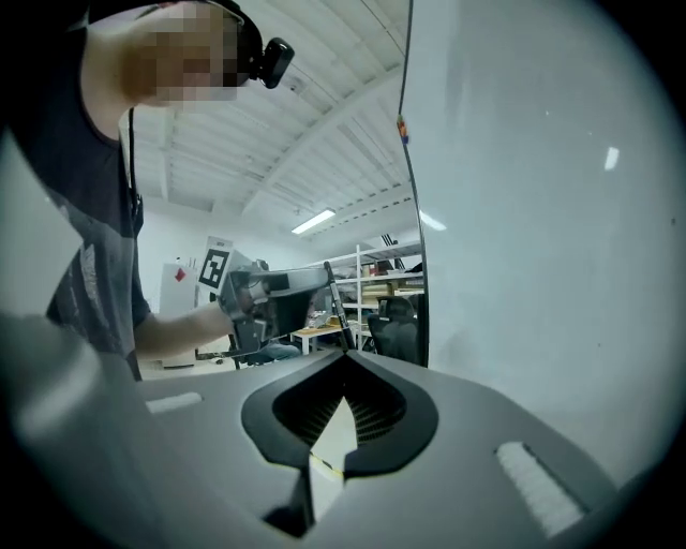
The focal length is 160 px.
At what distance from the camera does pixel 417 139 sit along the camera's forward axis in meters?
0.31

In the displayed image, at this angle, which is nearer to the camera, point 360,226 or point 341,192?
point 341,192

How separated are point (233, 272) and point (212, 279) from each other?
36mm

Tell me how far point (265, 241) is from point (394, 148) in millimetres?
2905

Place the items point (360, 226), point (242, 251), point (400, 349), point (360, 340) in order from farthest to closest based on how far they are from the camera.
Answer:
point (360, 226)
point (242, 251)
point (360, 340)
point (400, 349)

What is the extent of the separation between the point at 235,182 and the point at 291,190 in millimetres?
936

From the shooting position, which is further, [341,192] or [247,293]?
[341,192]

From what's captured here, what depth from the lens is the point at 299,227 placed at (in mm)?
2945

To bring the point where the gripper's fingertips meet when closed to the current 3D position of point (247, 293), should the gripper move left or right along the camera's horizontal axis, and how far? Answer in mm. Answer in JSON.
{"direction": "left", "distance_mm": 121}

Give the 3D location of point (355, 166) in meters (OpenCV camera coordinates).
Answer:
(0.128, -1.451, 2.002)

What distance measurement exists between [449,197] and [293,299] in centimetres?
31.2

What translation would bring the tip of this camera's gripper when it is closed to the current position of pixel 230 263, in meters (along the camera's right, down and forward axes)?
(-0.145, -0.065, 0.082)

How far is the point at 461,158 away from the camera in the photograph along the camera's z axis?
7.71 inches

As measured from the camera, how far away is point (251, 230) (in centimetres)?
296.5

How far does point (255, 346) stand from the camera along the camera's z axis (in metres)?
0.19

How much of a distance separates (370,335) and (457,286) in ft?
7.30

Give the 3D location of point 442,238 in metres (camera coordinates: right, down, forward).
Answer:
(0.186, -0.065, 0.284)

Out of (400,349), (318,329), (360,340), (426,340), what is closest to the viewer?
(426,340)

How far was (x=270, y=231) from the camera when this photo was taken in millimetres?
3316

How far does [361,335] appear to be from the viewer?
237.7 centimetres

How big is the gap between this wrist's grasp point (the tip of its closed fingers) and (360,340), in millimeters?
2498

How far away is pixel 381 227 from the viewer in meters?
3.06

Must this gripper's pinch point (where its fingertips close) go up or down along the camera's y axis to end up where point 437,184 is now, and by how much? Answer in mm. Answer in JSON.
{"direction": "up", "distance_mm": 226}

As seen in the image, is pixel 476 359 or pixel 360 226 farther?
pixel 360 226

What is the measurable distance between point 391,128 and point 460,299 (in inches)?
78.14

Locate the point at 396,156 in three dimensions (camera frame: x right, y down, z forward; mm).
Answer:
(640, -1489, 1772)

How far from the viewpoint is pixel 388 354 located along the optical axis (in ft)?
3.82
